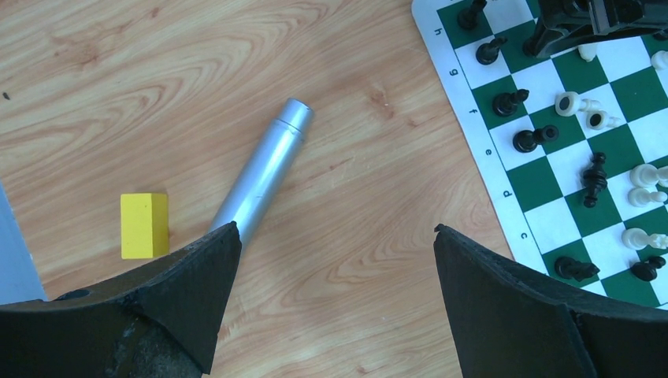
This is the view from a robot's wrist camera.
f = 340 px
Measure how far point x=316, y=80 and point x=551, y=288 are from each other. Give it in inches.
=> 9.7 inches
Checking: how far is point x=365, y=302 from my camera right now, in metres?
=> 0.278 metres
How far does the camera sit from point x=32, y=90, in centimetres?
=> 28.8 centimetres
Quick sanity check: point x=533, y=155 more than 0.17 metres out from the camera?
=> yes
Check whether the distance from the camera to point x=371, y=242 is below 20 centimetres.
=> no
